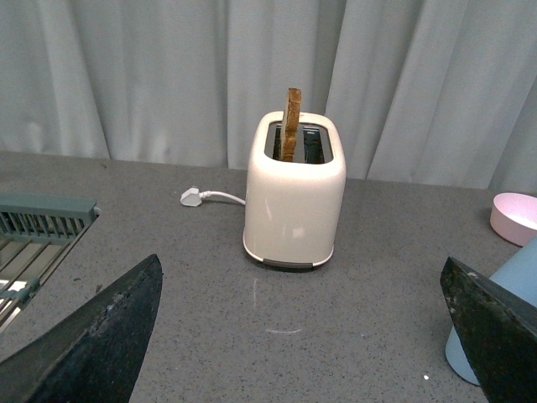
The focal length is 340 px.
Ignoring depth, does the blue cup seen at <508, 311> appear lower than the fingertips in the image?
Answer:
Yes
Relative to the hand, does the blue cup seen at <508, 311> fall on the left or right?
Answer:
Right
